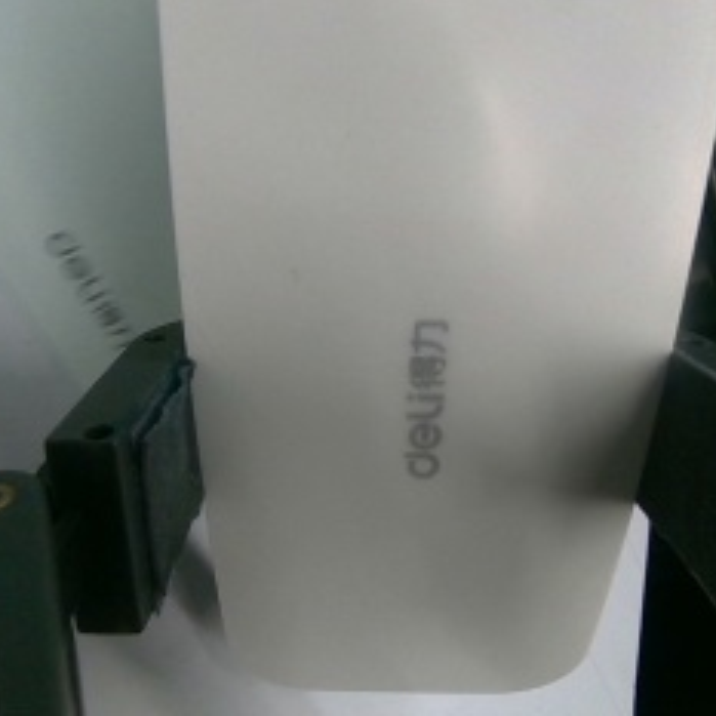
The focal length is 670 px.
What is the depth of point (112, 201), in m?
0.109
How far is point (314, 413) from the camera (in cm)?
8.8
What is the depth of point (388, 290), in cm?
8.2
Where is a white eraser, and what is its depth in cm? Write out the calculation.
Location: (434, 333)
Edge pixels: (188, 334), (671, 334)
Size in the image = 671 - 188 = 483 px
True size ≈ 6.1 cm
Depth = focal length * true size / size in the image = 670 * 6.1 / 483 = 8.5 cm
